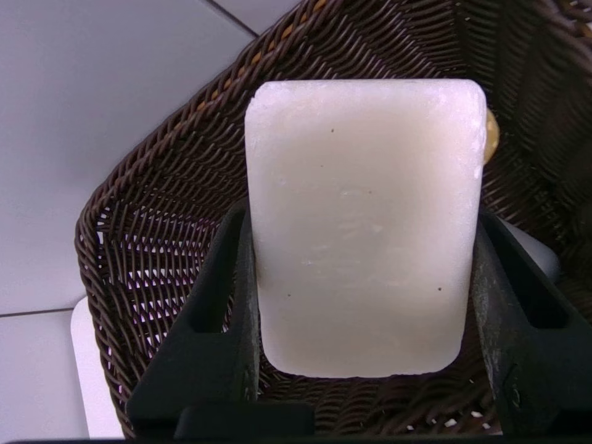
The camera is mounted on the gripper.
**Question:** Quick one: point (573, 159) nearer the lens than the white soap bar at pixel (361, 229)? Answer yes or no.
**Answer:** no

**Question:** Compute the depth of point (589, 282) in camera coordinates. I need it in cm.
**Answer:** It's roughly 16.3 cm from the lens.

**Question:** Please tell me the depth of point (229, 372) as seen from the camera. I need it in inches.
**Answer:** Approximately 3.0 in.

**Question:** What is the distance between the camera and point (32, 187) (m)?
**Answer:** Approximately 0.262 m.

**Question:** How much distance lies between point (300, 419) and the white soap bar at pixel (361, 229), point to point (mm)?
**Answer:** Just about 56 mm.

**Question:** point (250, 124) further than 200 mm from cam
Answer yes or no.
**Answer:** no

